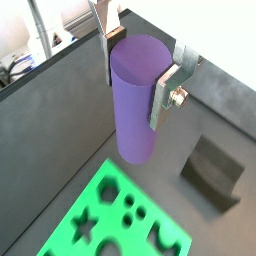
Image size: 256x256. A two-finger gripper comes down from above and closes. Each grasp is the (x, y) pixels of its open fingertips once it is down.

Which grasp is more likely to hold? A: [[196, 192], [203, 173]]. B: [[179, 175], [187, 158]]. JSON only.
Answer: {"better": "A", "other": "off_balance"}

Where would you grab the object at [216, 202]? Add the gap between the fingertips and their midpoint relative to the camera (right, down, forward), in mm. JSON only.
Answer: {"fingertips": [[206, 202], [216, 183]], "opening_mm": 49, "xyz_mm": [207, 114, 370]}

